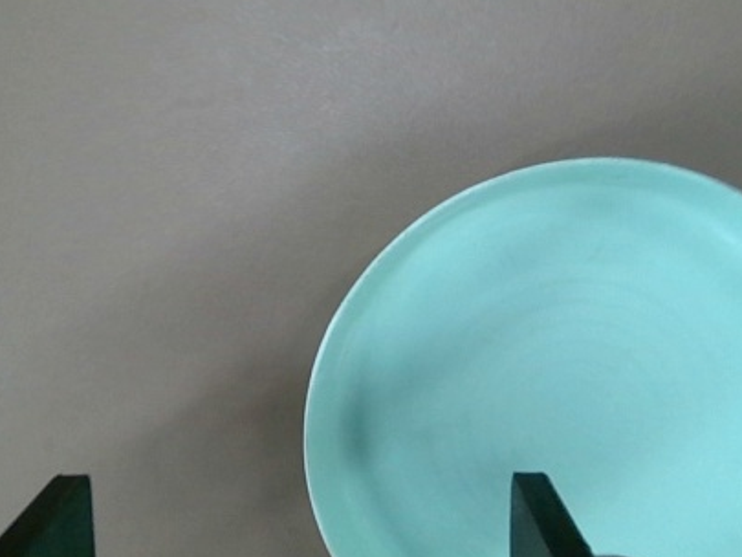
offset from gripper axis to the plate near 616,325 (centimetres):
right: 10.1, up: 2.1
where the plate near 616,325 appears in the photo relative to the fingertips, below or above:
above
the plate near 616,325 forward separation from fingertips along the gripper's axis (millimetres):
77
